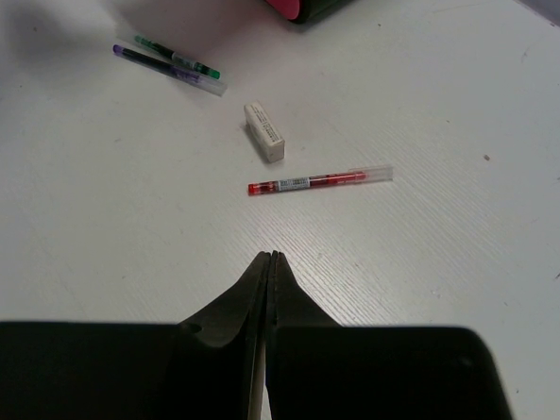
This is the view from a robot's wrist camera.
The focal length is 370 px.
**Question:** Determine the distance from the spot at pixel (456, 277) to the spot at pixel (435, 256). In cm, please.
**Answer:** 2.5 centimetres.

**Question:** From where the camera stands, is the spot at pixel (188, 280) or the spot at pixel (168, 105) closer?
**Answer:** The spot at pixel (188, 280).

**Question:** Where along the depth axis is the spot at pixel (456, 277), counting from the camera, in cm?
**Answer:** 32.0 centimetres.

